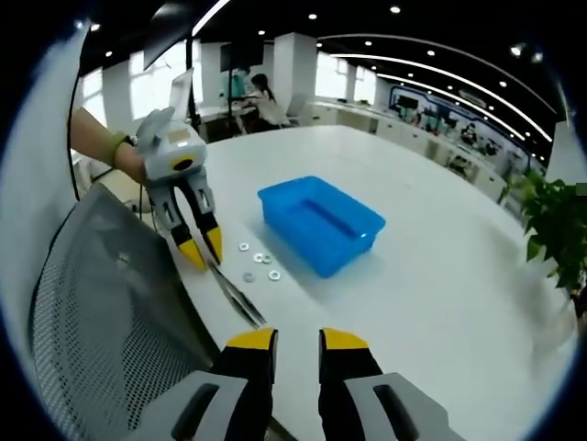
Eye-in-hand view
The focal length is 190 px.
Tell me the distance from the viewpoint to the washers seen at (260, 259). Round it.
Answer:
I'd say 26 cm.
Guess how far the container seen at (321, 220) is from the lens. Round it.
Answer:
Close to 33 cm.
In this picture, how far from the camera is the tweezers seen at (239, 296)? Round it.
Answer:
That's 22 cm.
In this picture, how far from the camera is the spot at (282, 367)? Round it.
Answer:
Approximately 16 cm.
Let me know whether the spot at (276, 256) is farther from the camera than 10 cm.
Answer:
Yes.
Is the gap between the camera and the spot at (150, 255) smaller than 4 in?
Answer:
No.
